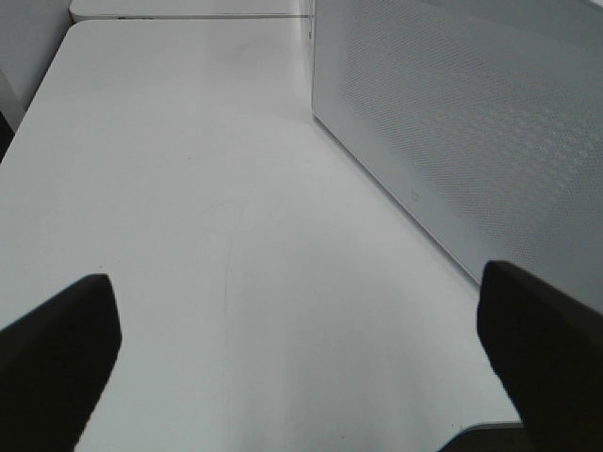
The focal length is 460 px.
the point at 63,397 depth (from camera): 9.5 centimeters
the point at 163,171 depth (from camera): 49.0 centimeters
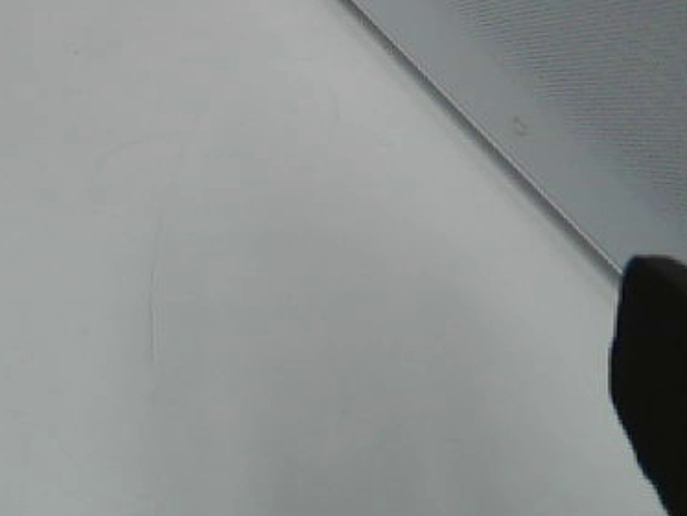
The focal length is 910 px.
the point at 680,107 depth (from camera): 34.8 centimeters
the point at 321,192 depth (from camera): 44.3 centimeters
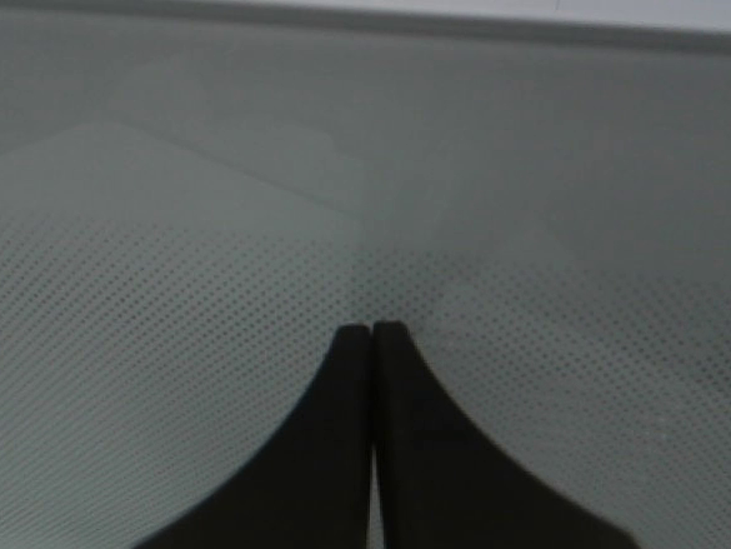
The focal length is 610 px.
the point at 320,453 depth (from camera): 7.7 centimeters
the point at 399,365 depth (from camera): 10.0 centimeters
